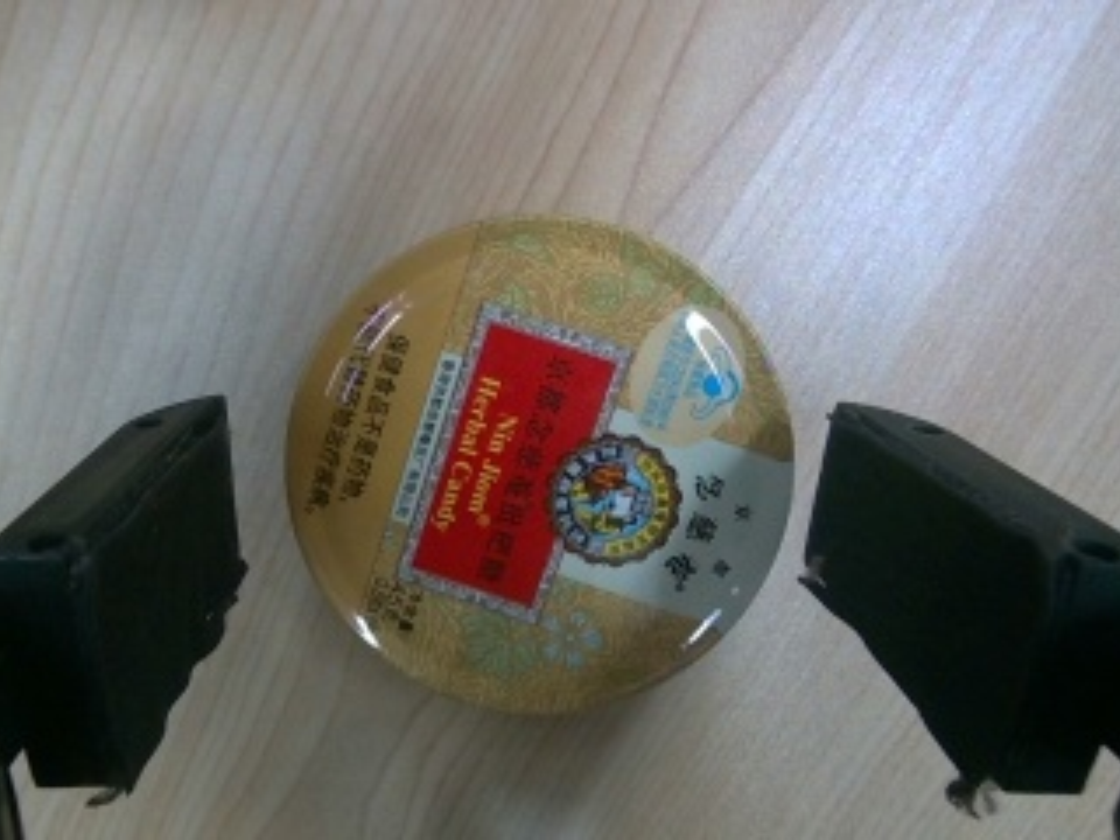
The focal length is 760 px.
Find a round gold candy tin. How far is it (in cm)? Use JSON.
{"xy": [540, 467], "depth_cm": 8.9}
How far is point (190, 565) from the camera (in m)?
0.084
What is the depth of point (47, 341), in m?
0.133
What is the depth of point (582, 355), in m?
0.087
